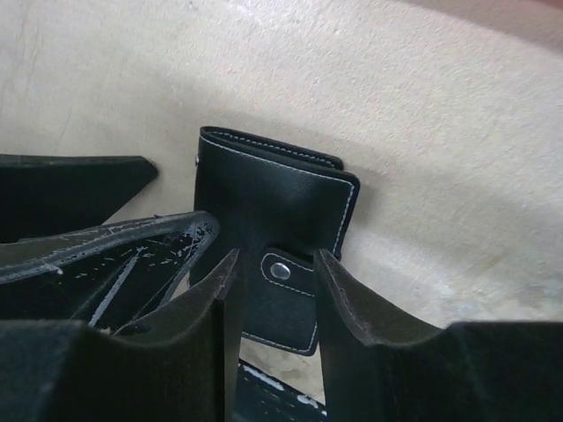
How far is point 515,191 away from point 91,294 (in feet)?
0.549

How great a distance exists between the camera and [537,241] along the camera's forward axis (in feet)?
0.518

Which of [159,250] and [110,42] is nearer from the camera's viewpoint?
[159,250]

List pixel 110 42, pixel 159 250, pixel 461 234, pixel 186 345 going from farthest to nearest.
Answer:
pixel 110 42 → pixel 461 234 → pixel 159 250 → pixel 186 345

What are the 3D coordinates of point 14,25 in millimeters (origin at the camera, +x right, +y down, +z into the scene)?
(-149, -104, 213)

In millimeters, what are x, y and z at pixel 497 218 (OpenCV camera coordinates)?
(91, 3, 160)

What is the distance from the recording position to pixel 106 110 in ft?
0.695

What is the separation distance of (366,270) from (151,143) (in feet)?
0.434

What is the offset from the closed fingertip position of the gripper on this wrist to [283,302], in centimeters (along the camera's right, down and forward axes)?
(0.2, 2.7, 3.8)

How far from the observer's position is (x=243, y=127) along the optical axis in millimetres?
187

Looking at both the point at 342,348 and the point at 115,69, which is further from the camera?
the point at 115,69

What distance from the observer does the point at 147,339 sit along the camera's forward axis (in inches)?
2.60

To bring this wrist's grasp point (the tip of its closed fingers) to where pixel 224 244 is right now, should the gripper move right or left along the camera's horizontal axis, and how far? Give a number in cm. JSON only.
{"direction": "left", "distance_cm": 2.7}

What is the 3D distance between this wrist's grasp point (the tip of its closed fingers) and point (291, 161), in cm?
4.2

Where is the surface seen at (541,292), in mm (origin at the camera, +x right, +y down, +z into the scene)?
(114, 36, 164)

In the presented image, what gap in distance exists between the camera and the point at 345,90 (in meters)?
0.164

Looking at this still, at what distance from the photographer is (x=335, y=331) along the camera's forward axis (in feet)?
0.277

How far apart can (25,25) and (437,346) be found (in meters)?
0.260

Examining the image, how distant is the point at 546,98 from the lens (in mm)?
140

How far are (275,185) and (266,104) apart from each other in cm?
4.0

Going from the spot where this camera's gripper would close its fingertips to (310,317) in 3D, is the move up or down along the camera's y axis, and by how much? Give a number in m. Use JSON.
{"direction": "down", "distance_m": 0.035}

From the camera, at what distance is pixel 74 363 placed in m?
0.033

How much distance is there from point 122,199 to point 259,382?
0.462ft

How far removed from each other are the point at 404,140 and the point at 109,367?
5.88 inches

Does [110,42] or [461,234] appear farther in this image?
[110,42]

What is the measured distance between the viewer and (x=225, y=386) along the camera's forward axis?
0.092m

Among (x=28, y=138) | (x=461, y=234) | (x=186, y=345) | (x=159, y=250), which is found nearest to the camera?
(x=186, y=345)
